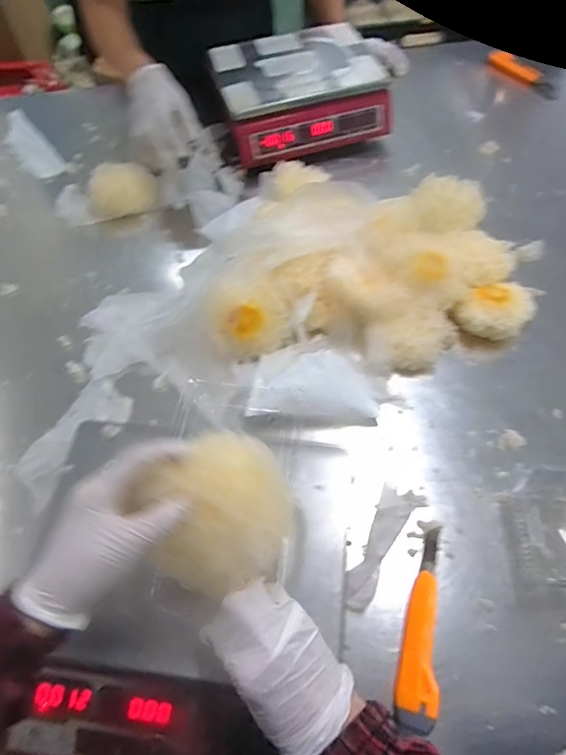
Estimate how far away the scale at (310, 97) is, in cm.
92.1
